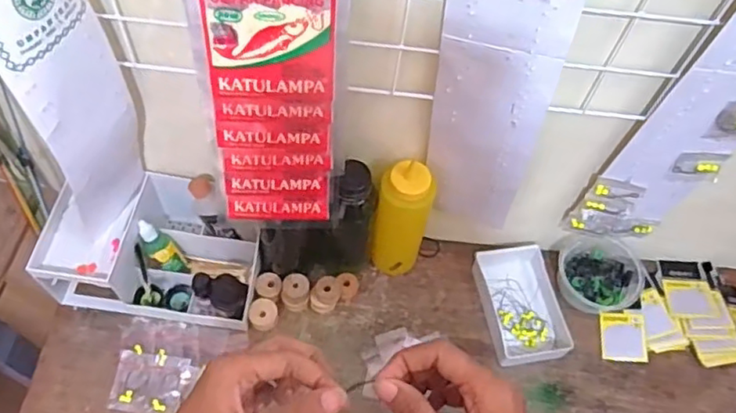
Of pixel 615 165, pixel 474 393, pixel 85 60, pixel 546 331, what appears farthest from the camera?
pixel 546 331

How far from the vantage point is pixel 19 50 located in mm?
426

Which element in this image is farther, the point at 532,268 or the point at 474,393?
the point at 532,268

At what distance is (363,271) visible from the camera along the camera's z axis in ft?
2.544

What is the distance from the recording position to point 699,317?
740mm

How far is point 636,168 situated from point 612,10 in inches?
7.76

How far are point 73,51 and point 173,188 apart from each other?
1.054 feet

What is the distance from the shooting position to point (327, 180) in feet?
1.949

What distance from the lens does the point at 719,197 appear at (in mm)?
652

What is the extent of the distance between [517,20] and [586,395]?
0.463m

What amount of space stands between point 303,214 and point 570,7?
1.031ft

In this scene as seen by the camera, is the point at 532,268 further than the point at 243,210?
Yes

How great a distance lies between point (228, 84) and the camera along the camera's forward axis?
0.495 meters

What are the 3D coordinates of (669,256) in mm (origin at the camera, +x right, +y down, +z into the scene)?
(389, 64, 791)

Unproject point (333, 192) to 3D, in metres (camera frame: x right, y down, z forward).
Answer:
(-0.034, -0.014, 0.607)

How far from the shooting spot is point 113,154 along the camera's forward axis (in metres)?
0.597

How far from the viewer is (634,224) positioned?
2.300ft

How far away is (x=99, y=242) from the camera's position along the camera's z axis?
684 mm

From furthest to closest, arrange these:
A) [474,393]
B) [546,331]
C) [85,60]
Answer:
[546,331] > [85,60] > [474,393]

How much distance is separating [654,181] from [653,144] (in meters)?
0.064

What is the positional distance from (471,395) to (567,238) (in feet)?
1.522

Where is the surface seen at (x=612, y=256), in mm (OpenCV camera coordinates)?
(304, 63, 763)

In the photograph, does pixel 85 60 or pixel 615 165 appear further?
pixel 615 165
